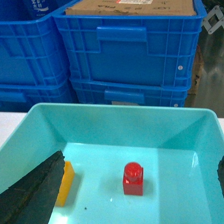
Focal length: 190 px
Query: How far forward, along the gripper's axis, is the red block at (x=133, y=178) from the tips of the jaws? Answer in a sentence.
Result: For the fingertips to be even with the red block at (x=133, y=178), the arm must advance 11.6 centimeters.
